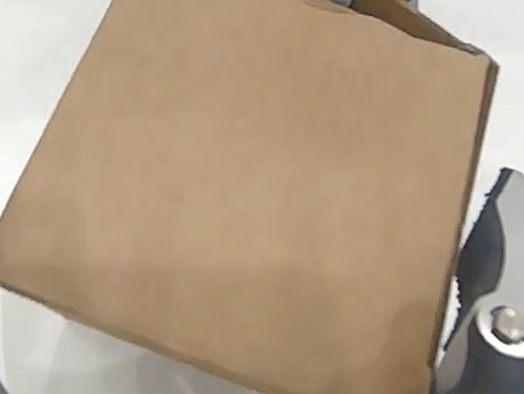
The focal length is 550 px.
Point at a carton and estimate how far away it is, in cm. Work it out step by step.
Location: (247, 184)
Opposite edges: (74, 72), (462, 228)
Size in the image = sqrt((462 - 74)^2 + (228 - 72)^2) = 418 px
Actual size: about 8.0 cm
Distance = focal length * actual size / size in the image = 550 * 8.0 / 418 = 10.5 cm
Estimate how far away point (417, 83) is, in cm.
11.2
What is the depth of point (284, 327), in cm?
9.3
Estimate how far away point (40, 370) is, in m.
0.16
